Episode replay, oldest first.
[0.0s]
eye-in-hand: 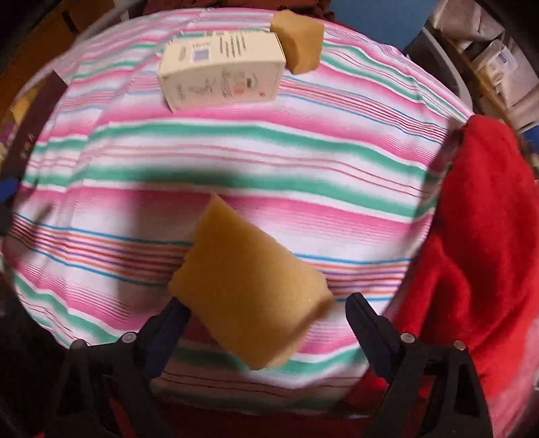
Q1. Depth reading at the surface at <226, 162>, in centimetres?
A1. Approx. 15.1 cm

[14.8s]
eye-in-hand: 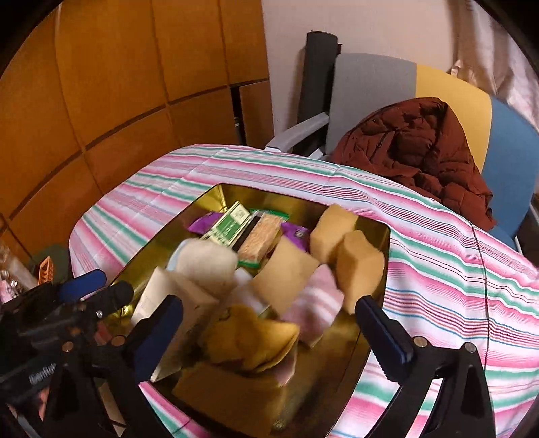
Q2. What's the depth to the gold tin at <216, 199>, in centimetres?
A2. Approx. 34.0 cm

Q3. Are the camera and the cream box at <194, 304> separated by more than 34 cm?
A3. No

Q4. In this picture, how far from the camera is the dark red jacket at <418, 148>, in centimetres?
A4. Approx. 57.4 cm

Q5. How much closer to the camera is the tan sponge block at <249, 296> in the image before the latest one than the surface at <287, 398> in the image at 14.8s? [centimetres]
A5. 6.1 cm

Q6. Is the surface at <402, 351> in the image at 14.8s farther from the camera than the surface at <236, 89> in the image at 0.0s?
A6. No

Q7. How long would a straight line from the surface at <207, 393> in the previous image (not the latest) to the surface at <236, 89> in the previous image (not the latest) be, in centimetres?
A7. Approx. 24.7 cm

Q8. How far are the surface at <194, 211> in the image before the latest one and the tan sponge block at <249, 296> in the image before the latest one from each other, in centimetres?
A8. Approx. 8.1 cm

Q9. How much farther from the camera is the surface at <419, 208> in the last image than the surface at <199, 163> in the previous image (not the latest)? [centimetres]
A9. 16.6 cm

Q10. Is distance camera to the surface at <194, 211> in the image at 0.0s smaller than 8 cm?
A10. No

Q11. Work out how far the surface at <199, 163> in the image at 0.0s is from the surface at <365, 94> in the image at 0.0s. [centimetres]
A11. Approx. 19.4 cm

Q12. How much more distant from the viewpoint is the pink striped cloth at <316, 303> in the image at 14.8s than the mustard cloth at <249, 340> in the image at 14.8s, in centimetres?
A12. Approx. 3.8 cm

